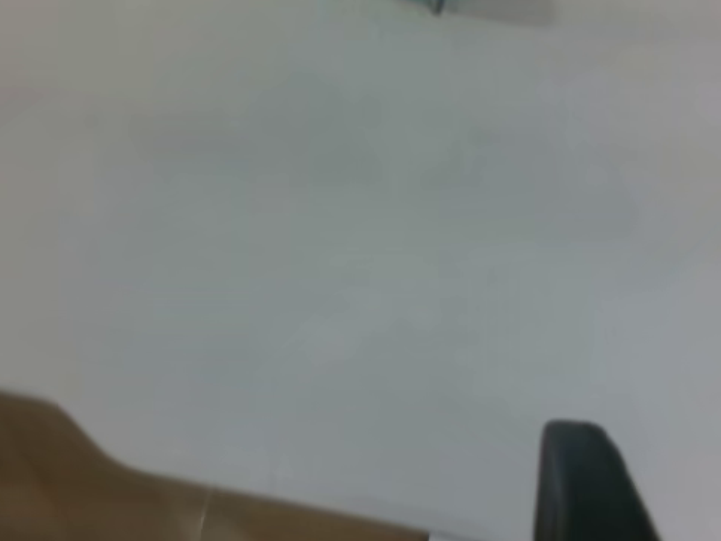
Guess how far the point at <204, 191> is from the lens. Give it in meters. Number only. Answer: 0.489
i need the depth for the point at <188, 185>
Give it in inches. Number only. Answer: 19.3
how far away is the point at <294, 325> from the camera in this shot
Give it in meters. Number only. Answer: 0.468
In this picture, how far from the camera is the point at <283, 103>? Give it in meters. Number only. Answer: 0.507
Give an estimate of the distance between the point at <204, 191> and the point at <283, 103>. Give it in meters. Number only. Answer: 0.068
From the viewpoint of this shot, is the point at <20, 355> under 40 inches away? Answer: Yes.
